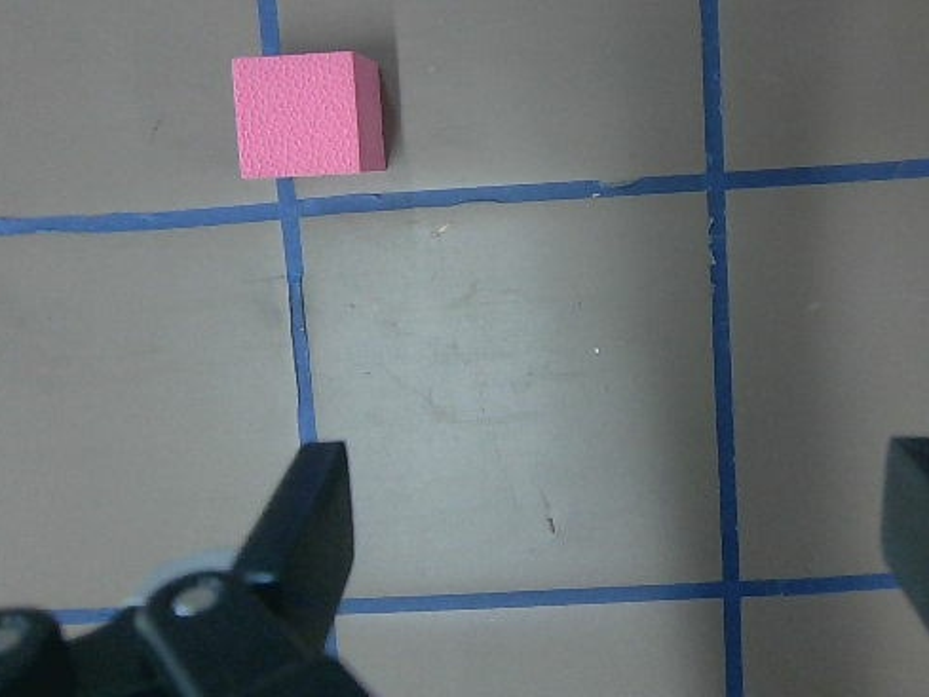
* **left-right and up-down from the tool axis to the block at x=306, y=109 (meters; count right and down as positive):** -0.137, -0.044
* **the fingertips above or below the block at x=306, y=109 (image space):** below
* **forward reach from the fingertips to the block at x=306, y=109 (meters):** 0.283
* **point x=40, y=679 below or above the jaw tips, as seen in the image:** below
